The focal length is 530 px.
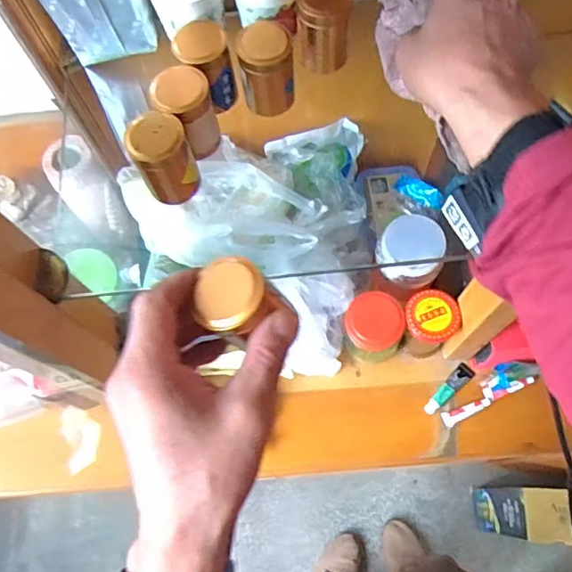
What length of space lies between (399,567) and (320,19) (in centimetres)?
116.6

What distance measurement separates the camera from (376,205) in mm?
721

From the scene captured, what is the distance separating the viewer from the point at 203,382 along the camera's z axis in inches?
10.80

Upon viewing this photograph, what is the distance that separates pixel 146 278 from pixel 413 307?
0.328 metres

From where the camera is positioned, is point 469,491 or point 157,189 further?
point 469,491

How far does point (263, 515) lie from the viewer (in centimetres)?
123.7

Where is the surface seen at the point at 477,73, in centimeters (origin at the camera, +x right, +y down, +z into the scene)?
(11.4, -12.7, 31.7)

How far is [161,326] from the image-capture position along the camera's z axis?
0.908 feet

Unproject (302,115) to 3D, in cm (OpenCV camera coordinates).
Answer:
(2.2, -23.1, 71.8)

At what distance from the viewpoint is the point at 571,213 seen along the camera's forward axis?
0.271 meters

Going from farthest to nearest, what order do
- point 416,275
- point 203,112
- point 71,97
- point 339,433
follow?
point 339,433 > point 416,275 > point 71,97 > point 203,112

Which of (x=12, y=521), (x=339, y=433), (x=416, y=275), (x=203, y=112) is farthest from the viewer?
(x=12, y=521)

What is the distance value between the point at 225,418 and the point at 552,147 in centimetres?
22.7

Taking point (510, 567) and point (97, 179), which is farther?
point (510, 567)

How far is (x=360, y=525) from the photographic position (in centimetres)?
126.5

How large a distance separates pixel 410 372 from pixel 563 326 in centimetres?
45.1

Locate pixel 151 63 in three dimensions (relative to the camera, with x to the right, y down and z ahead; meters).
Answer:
(-0.128, -0.212, 0.505)

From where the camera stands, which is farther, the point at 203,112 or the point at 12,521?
the point at 12,521

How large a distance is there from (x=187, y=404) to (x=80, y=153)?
0.473 meters

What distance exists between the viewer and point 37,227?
0.707 m

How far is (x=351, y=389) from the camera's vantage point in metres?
0.711

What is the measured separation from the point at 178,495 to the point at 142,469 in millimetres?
26

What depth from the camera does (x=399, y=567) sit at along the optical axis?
1.195 metres
